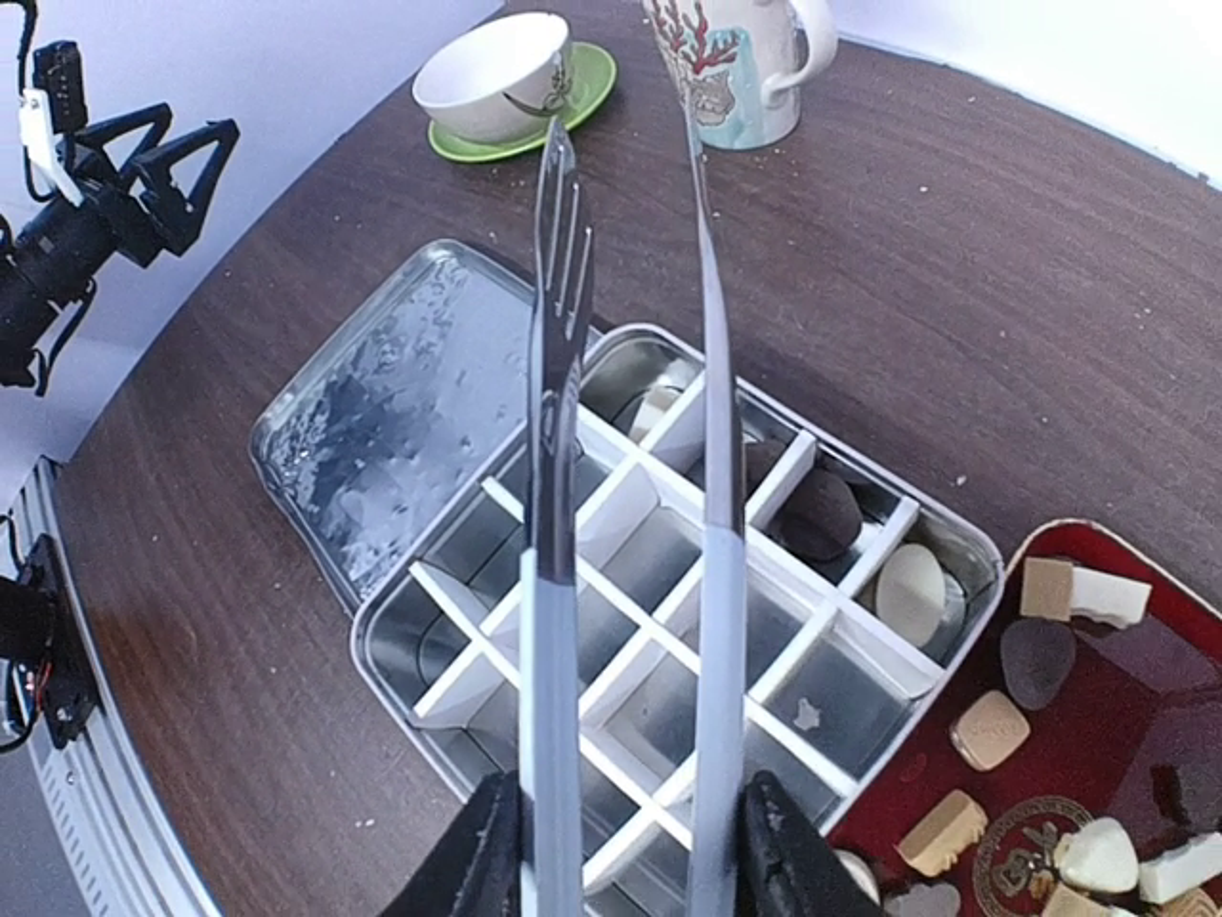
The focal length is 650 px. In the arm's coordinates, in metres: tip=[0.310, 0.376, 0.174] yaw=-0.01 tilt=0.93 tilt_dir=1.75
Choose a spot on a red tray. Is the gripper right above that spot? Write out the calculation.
Red tray: at (1138, 705)
Where the gripper would land: (630, 800)
Gap right in the picture ≈ 0.171 m
Gap up in the picture ≈ 0.003 m
Picture right, in the arm's axes = (cos(yaw), sin(yaw)) = (cos(-0.01), sin(-0.01)) = (1.000, -0.010)
Picture up, in the arm's axes = (-sin(yaw), cos(yaw)) = (0.010, 1.000)
Move = gap right × picture right + gap up × picture up = 0.171 × (1.000, -0.010) + 0.003 × (0.010, 1.000) = (0.171, 0.001) m
Goal = tip + move = (0.310, 0.376) + (0.171, 0.001) = (0.481, 0.377) m
Length of the move = √(0.171² + 0.001²) = 0.171 m
Lined up (within 0.02 m)? 0.171 ≥ 0.02, so no
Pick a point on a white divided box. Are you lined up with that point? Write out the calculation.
White divided box: at (837, 692)
Where the gripper would land: (630, 800)
Gap right in the picture ≈ 0.043 m
Gap up in the picture ≈ 0.032 m
Picture right, in the arm's axes = (cos(yaw), sin(yaw)) = (cos(-0.01), sin(-0.01)) = (1.000, -0.010)
Picture up, in the arm's axes = (-sin(yaw), cos(yaw)) = (0.010, 1.000)
Move = gap right × picture right + gap up × picture up = 0.043 × (1.000, -0.010) + 0.032 × (0.010, 1.000) = (0.043, 0.032) m
Goal = tip + move = (0.310, 0.376) + (0.043, 0.032) = (0.353, 0.408) m
Length of the move = √(0.043² + 0.032²) = 0.054 m
Lined up (within 0.02 m)? 0.054 ≥ 0.02, so no
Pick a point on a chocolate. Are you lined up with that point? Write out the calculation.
Chocolate: at (1037, 648)
Where the gripper would land: (630, 800)
Gap right in the picture ≈ 0.120 m
Gap up in the picture ≈ 0.033 m
Picture right, in the arm's axes = (cos(yaw), sin(yaw)) = (cos(-0.01), sin(-0.01)) = (1.000, -0.010)
Picture up, in the arm's axes = (-sin(yaw), cos(yaw)) = (0.010, 1.000)
Move = gap right × picture right + gap up × picture up = 0.120 × (1.000, -0.010) + 0.033 × (0.010, 1.000) = (0.120, 0.032) m
Goal = tip + move = (0.310, 0.376) + (0.120, 0.032) = (0.430, 0.408) m
Length of the move = √(0.120² + 0.032²) = 0.124 m
Lined up (within 0.02 m)? 0.124 ≥ 0.02, so no
